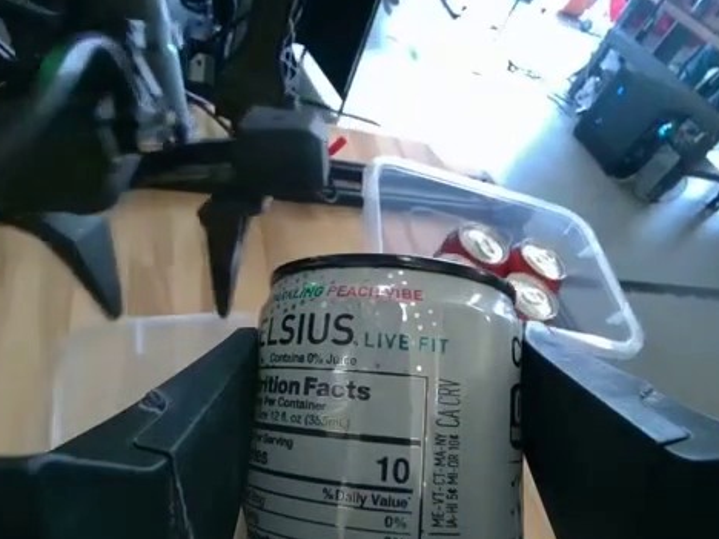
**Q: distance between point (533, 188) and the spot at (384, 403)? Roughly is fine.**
114 in

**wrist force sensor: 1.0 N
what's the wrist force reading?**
1.0 N

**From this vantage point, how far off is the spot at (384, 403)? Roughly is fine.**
3 in

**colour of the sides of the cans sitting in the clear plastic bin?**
Red

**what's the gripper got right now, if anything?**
It's holding a Celsius can between its jaws.

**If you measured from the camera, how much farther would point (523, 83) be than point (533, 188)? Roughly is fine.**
42 in

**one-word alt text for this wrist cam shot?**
Can

